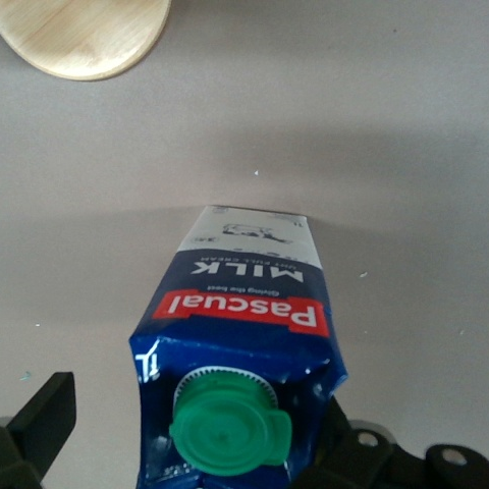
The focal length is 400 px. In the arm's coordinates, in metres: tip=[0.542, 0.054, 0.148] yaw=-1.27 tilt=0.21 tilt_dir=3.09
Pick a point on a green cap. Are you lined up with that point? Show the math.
Green cap: pixel (228, 430)
Where the gripper would land: (188, 398)
Gap right in the image ≈ 0.018 m
Gap up in the image ≈ 0.022 m, ignoring height (the point only appears below the landing spot because of the viewpoint)
Image right, in the arm's axes = (cos(yaw), sin(yaw)) = (cos(-1.27), sin(-1.27)) = (0.296, -0.955)
Image up, in the arm's axes = (-sin(yaw), cos(yaw)) = (0.955, 0.296)
Move = gap right × image right + gap up × image up = 0.018 × (0.296, -0.955) + 0.022 × (0.955, 0.296) = (0.026, -0.011) m
New position = tip + move = (0.542, 0.054) + (0.026, -0.011) = (0.568, 0.043) m
Distance to move = √(0.026² + (-0.011)²) = 0.028 m
Lined up (within 0.02 m)? 0.028 ≥ 0.02, so no
